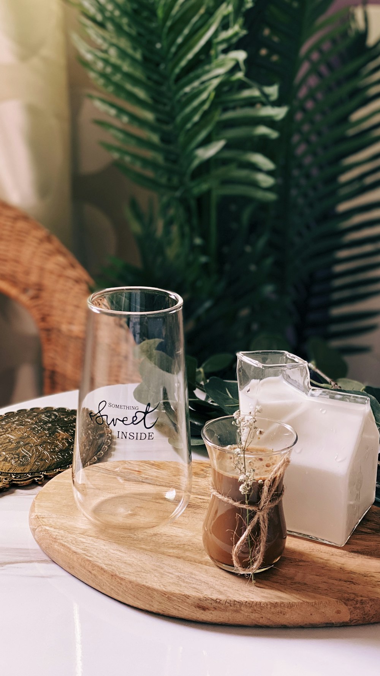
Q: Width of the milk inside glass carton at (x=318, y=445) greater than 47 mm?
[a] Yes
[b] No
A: [a] Yes
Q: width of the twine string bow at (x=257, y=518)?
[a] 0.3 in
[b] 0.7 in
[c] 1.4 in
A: [c] 1.4 in
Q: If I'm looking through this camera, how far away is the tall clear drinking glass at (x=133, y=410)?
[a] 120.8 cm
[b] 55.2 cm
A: [b] 55.2 cm
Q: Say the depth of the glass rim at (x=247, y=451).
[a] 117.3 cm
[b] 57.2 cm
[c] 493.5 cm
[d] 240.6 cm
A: [b] 57.2 cm
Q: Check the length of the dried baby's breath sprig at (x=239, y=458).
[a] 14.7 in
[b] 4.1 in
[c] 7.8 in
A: [b] 4.1 in
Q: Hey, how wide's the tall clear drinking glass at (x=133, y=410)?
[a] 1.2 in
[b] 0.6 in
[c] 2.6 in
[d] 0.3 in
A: [c] 2.6 in
